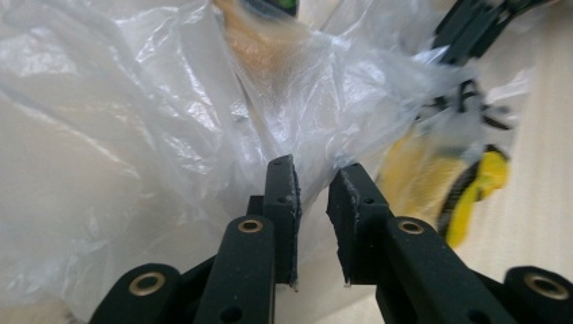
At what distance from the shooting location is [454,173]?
11.9 cm

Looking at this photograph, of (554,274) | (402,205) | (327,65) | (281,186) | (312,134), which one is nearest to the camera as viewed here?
(554,274)

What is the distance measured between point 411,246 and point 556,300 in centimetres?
2.5

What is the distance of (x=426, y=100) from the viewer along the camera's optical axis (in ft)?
0.476

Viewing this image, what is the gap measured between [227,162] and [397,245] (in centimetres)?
10.2

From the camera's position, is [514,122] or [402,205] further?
[514,122]

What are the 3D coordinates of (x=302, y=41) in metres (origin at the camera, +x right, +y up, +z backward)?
(0.009, 0.069, -0.167)

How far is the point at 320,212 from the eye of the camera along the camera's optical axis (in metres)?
0.129

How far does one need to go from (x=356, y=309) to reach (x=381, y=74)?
0.117m

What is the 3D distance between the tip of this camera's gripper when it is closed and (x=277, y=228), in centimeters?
3.9

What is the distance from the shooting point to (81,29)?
16.8 centimetres

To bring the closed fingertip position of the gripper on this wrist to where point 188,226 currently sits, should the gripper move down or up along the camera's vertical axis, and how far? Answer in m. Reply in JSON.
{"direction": "down", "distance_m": 0.022}

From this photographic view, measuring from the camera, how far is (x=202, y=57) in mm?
172

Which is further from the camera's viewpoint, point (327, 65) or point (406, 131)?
point (327, 65)

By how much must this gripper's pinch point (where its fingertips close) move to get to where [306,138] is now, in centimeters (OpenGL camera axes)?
(0.0, 1.9, -2.5)

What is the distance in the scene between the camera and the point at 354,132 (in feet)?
0.440

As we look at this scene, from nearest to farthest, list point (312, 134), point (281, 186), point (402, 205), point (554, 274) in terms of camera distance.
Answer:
1. point (554, 274)
2. point (281, 186)
3. point (402, 205)
4. point (312, 134)

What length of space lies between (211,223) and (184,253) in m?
0.017

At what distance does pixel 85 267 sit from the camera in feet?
0.383

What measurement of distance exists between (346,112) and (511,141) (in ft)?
0.325

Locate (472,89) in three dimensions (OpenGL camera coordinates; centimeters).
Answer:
(8.9, 3.5, -14.0)

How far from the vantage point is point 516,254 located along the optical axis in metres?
0.137

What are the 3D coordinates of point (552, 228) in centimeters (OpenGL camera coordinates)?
(13.2, -3.3, -14.4)

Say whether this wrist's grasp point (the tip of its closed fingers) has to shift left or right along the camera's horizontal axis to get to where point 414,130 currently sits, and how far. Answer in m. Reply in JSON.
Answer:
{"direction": "right", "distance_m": 0.051}

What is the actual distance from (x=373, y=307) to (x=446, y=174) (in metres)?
0.063

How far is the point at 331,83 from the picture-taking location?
155mm

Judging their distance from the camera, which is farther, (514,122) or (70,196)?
(514,122)
